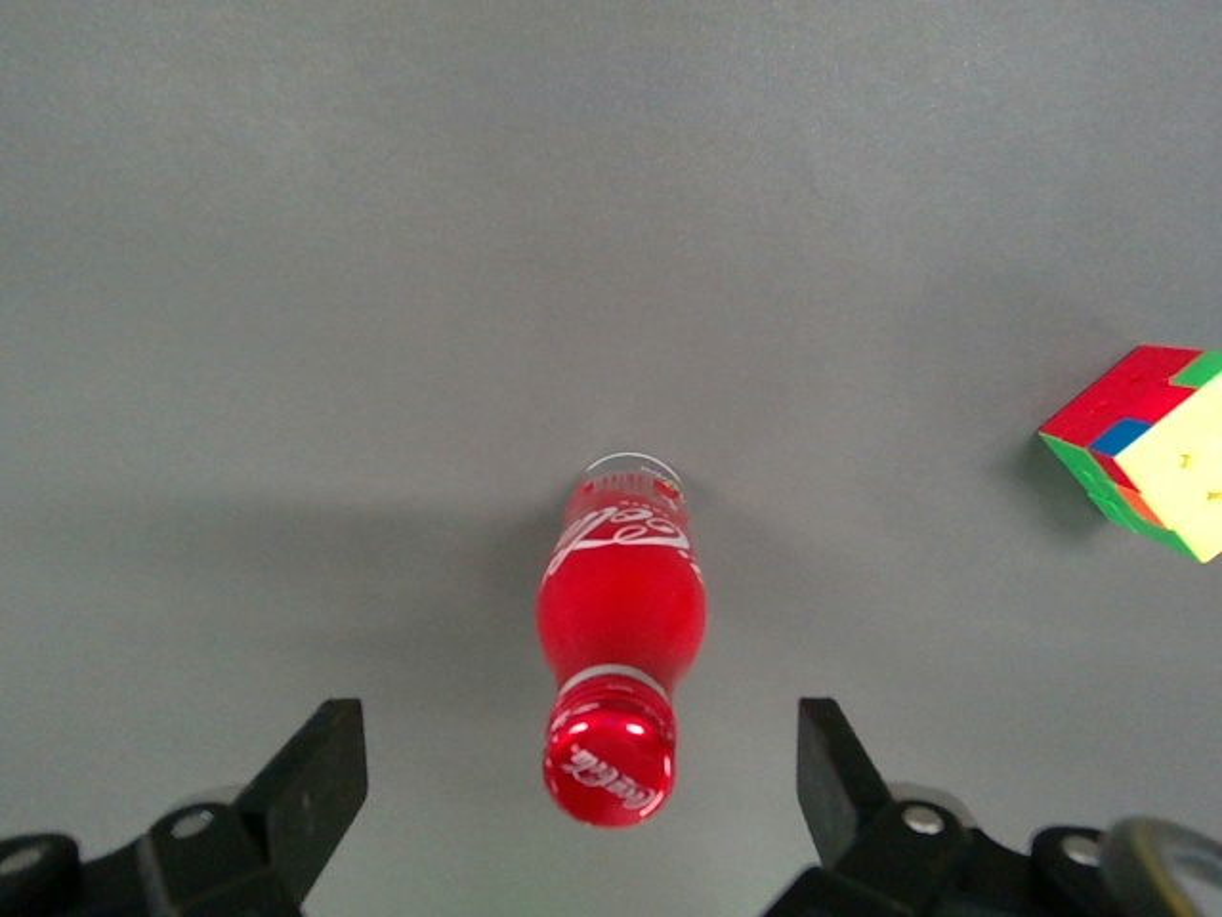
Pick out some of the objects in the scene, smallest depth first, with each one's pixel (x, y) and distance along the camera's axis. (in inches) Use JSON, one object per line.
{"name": "red coca-cola bottle", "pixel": [621, 618], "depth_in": 7.5}
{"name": "rubik's cube", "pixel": [1142, 440], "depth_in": 10.4}

